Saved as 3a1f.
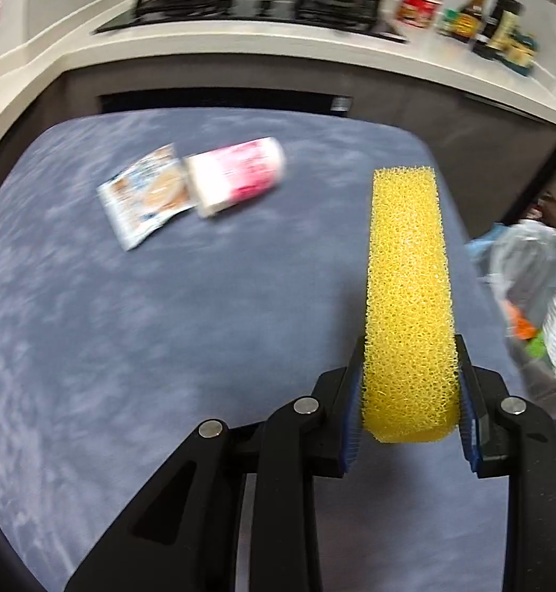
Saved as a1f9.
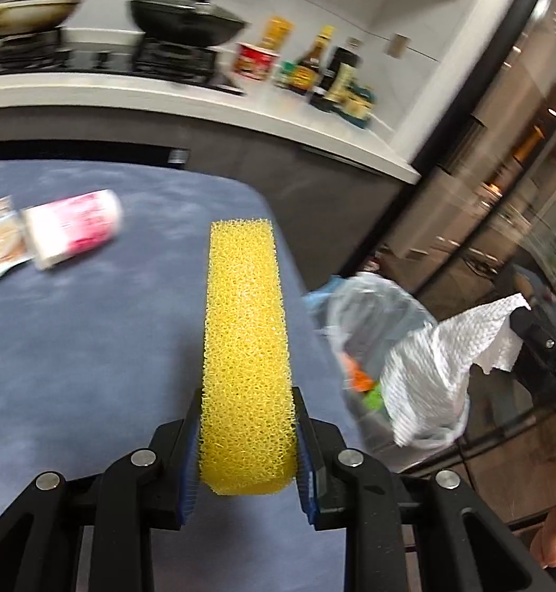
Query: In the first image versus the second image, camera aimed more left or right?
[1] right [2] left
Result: 2
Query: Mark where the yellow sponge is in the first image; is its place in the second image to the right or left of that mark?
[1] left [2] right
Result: 1
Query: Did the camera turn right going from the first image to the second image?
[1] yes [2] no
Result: 1
